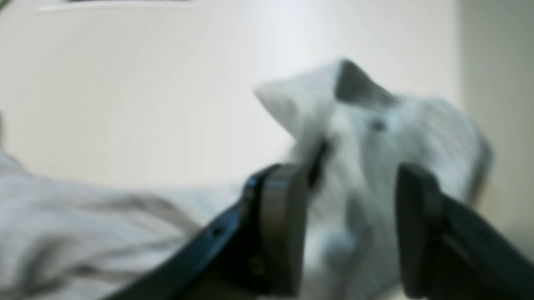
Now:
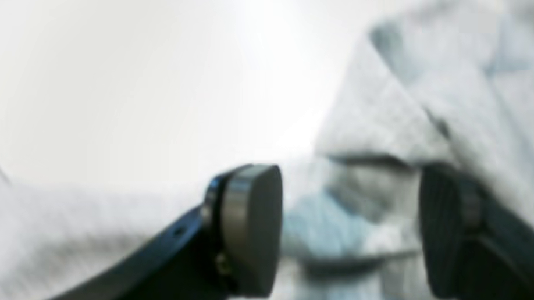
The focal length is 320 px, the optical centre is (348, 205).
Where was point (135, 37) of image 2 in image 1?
[190, 96]
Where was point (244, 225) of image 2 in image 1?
moved
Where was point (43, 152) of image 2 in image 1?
[108, 172]
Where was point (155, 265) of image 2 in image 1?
on the gripper
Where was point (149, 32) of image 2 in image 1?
[200, 94]
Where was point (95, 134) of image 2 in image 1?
[148, 164]
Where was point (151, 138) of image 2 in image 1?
[189, 174]
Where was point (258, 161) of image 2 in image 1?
hidden
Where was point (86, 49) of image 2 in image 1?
[151, 100]
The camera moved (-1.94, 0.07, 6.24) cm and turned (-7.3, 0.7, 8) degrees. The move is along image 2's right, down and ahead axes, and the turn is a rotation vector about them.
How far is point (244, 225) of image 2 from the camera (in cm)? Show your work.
In image 1: it moved, so can't triangulate
Depth: about 8.0 cm
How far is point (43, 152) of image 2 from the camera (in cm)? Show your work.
In image 1: (108, 172)
Lens distortion: small
Without the rotation = (108, 172) rotated by (7.3, -0.7, -8) degrees = (93, 165)
Shift in x = 93 - 43 = 50 px
Pixels from centre = 93 - 348 = -255 px
Depth = (focal length * move right - pixels from centre * move ahead) / shift = (320 * (-1.94) - (-255) * 6.24) / 50 = (-620.8 - (-1591.2)) / 50 = 970.4 / 50 = 19.4 cm
